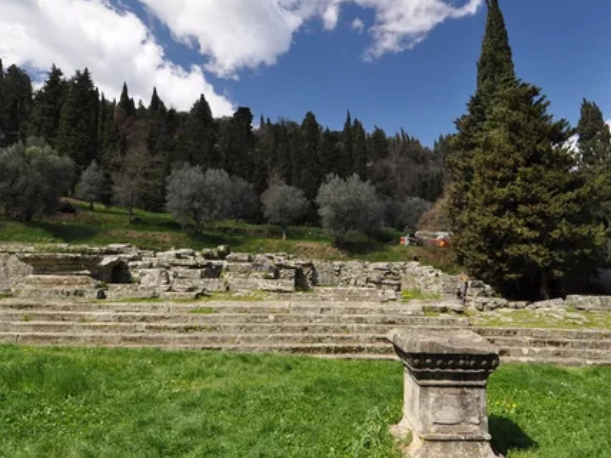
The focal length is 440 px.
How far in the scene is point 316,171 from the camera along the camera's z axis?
52105 mm

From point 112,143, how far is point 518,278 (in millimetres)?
46707

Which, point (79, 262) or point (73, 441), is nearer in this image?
point (73, 441)

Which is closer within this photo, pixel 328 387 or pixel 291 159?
pixel 328 387

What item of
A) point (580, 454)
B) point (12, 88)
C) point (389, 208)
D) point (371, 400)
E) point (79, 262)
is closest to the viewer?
point (580, 454)

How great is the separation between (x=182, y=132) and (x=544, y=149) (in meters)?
54.6

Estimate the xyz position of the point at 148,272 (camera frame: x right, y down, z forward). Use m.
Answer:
(-5.04, 1.39, 14.63)

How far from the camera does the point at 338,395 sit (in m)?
5.81

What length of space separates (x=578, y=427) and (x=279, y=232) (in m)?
39.1

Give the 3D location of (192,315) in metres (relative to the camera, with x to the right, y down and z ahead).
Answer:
(-2.58, 1.98, 10.43)

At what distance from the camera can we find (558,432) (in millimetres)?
4702

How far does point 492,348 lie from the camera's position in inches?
161

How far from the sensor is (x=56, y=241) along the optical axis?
95.5ft

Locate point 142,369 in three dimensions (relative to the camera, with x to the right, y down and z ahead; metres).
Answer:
(-2.46, 2.13, 6.96)

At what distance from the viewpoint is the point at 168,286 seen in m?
13.4

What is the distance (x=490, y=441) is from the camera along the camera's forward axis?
420 cm

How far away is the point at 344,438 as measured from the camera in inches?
174

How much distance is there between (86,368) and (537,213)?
56.3 feet

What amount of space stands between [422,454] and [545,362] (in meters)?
6.35

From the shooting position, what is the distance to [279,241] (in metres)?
36.8

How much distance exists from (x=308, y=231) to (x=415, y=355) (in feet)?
135

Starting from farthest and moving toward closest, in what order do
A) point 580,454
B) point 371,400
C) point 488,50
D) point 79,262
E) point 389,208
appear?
point 389,208, point 488,50, point 79,262, point 371,400, point 580,454

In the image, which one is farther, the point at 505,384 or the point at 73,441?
the point at 505,384
